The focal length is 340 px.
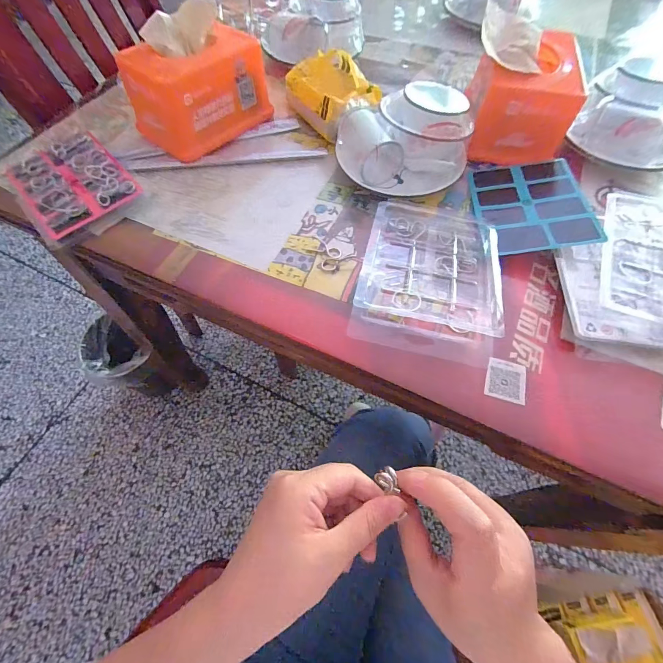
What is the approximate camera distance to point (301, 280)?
0.362 metres

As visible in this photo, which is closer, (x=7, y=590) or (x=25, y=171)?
(x=25, y=171)

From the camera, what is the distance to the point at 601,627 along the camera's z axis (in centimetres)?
55.5

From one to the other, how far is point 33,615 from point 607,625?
1192mm

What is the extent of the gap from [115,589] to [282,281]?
0.938 metres

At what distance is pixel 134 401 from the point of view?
1.014 meters

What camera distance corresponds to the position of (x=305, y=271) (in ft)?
1.205

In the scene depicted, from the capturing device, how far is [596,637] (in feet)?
1.801

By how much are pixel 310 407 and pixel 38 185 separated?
80.7 centimetres

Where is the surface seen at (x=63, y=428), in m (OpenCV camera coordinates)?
(-0.795, 0.288, 0.959)

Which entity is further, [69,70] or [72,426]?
[72,426]

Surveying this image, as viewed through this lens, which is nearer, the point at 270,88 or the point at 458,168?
the point at 458,168

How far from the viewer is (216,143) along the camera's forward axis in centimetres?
44.4

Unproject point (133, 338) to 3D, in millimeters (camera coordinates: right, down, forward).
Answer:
(-517, 21, 861)

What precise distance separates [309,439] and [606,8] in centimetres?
111.5

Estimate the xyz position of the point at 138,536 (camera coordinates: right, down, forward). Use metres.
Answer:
(-0.504, 0.535, 0.840)

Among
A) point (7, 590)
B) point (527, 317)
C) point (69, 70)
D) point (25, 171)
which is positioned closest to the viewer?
point (527, 317)

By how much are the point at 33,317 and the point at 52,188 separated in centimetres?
103.9

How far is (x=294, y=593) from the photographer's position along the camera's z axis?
19.3cm

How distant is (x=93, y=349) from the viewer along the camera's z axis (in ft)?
2.836

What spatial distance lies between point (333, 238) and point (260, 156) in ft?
0.563

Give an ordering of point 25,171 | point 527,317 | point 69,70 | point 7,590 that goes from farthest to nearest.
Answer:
point 7,590
point 69,70
point 25,171
point 527,317

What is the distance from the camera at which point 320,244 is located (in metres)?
0.384
